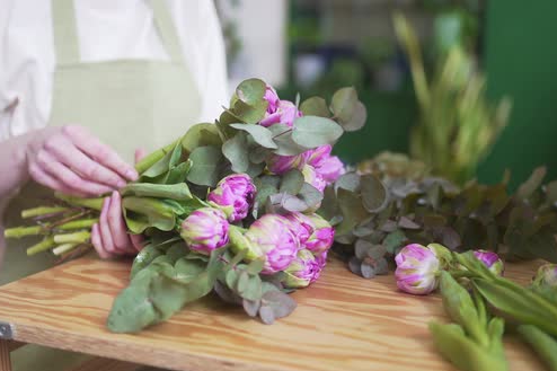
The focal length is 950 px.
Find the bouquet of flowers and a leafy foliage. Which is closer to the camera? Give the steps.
Bouquet of flowers: pixel (222, 208), depth ≈ 111.9 cm
Leafy foliage: pixel (449, 215), depth ≈ 129.7 cm
Comparison: 111.9 < 129.7
Answer: bouquet of flowers
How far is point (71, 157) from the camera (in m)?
1.27
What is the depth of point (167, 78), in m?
1.72
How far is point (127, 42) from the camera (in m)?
1.74
